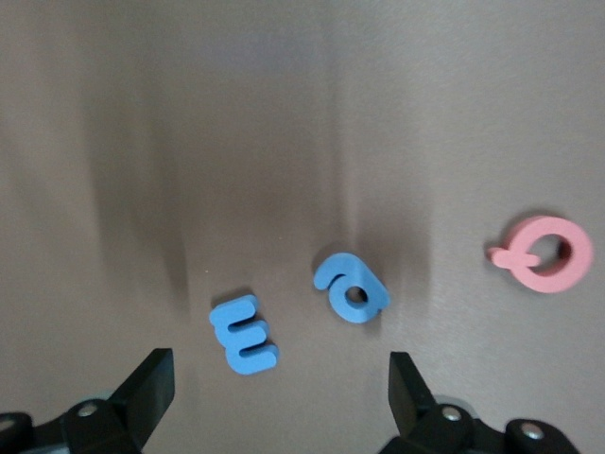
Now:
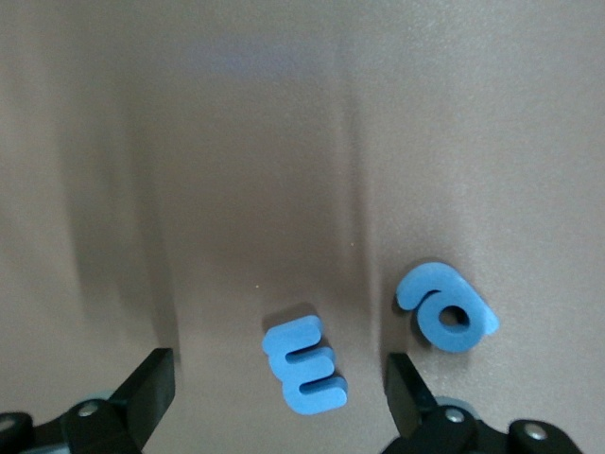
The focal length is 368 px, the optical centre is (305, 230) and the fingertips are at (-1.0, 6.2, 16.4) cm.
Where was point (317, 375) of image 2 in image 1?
[253, 342]
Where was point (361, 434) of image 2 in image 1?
[290, 391]
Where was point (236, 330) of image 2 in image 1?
[190, 307]
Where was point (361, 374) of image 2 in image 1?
[289, 341]
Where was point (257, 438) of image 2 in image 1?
[207, 394]
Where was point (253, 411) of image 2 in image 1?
[204, 373]
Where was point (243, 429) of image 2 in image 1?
[197, 384]
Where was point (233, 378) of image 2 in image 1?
[188, 346]
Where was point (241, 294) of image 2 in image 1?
[195, 277]
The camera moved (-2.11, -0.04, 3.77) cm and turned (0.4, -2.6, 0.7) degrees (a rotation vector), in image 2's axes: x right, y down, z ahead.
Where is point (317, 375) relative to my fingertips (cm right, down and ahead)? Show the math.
Same point in image 1: (253, 342)
Lens distortion: small
Corrected for the turn = (253, 342) rotated by (-0.4, 2.6, -0.7) degrees = (271, 345)
Disparity in x = 271 - 317 = -46 px
Pixels from centre = 271 - 305 = -34 px
Depth = (focal length · move right - pixels from centre · move ahead) / disparity = (368 · (-2.11) - (-34) · 3.77) / (-46) = (-776.48 - (-128.18)) / (-46) = -648.3 / (-46) = 14.1 cm
Right of the camera = (x - centre x) · depth / focal length = (317 - 305) · 14.1 / 368 = 0.5 cm
Down from the camera = (y - centre y) · depth / focal length = (375 - 230) · 14.1 / 368 = 5.6 cm
From the fingertips = (right, down, depth) - fingertips = (0.5, 5.6, 14.1) - (-1.0, 6.2, 16.4) = (1.5, -0.6, -2.3) cm
If I closed now, would that point be between the fingertips? yes
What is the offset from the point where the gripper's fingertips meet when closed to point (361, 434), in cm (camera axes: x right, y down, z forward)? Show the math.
Same point in image 1: (290, 391)
Lens distortion: small
Corrected for the turn = (290, 391) rotated by (-0.4, 2.6, -0.7) degrees = (309, 394)
Disparity in x = 309 - 361 = -52 px
Pixels from centre = 309 - 305 = 4 px
Depth = (focal length · move right - pixels from centre · move ahead) / disparity = (368 · (-2.11) - 4 · 3.77) / (-52) = (-776.48 - 15.08) / (-52) = -791.56 / (-52) = 15.2 cm
Right of the camera = (x - centre x) · depth / focal length = (361 - 305) · 15.2 / 368 = 2.3 cm
Down from the camera = (y - centre y) · depth / focal length = (434 - 230) · 15.2 / 368 = 8.4 cm
From the fingertips = (right, down, depth) - fingertips = (2.3, 8.4, 15.2) - (-1.0, 6.2, 16.4) = (3.3, 2.2, -1.2) cm
If I closed now, would that point be between the fingertips? no
